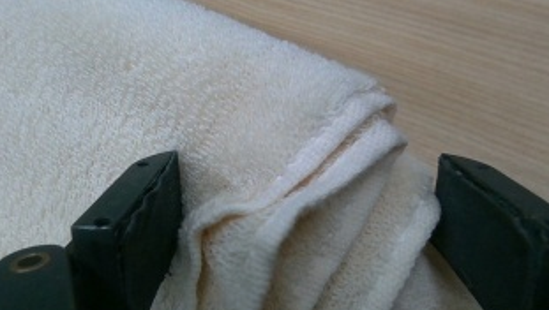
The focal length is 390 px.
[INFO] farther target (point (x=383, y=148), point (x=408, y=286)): point (x=408, y=286)
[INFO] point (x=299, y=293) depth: 0.074 metres
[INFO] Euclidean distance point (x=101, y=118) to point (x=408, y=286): 0.090 metres
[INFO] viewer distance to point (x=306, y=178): 0.077 metres
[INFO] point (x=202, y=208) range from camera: 0.081 metres
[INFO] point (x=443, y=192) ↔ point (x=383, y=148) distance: 0.021 metres
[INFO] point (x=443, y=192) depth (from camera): 0.087 metres
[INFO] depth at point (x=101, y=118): 0.088 metres
